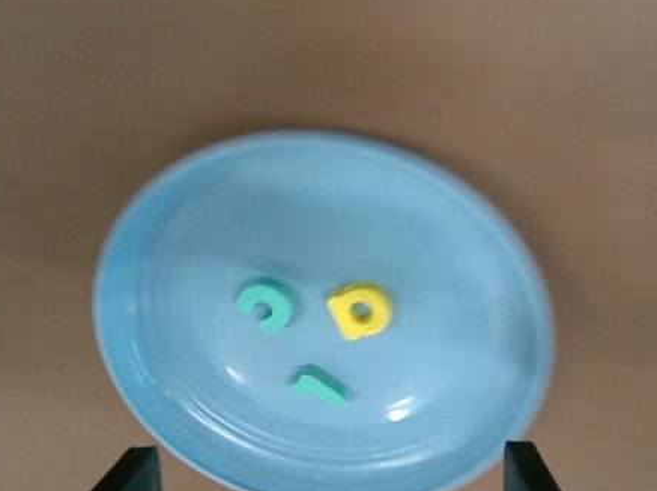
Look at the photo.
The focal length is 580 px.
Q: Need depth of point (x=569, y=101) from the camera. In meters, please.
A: about 0.220 meters
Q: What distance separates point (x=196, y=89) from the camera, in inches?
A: about 9.5 inches
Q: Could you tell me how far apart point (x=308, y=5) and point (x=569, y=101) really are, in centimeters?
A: about 10.7 centimeters
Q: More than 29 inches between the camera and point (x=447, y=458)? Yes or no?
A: no
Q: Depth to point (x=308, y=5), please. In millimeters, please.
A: about 220 millimeters
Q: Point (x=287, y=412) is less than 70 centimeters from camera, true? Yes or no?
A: yes
